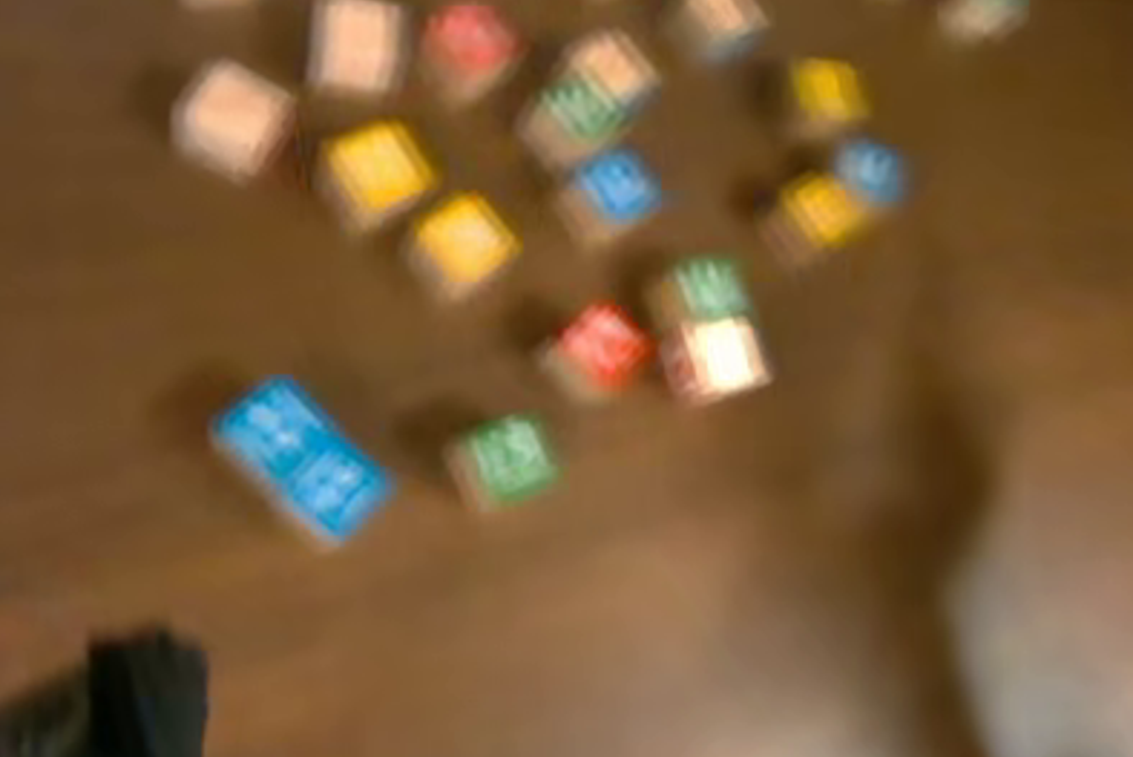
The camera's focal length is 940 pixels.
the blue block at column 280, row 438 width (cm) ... 3.3
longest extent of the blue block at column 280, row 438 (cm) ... 6.5
